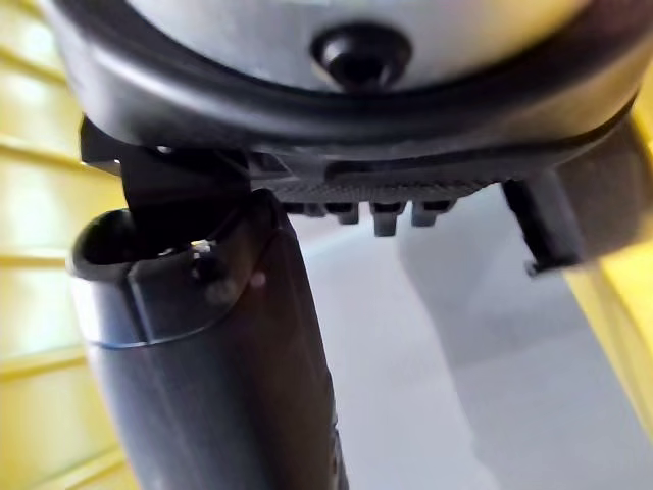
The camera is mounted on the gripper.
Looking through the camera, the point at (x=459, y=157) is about 6.1 centimeters away.
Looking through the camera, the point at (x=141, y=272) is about 4.8 centimeters away.
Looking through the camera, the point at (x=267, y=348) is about 6.2 centimeters away.
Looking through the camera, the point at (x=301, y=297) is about 7.6 centimeters away.
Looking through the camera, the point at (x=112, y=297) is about 4.9 centimeters away.
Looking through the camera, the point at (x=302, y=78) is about 4.4 centimeters away.
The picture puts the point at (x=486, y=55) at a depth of 4.4 centimeters.
